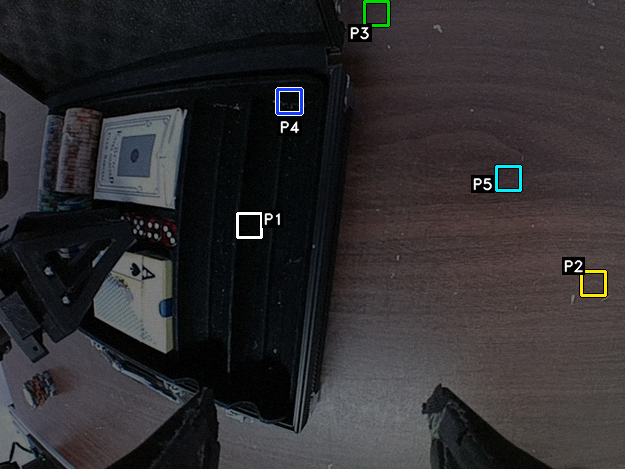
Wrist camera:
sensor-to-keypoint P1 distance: 7.4 in
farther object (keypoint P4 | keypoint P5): keypoint P4
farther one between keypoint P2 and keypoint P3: keypoint P3
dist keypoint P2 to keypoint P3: 8.0 in
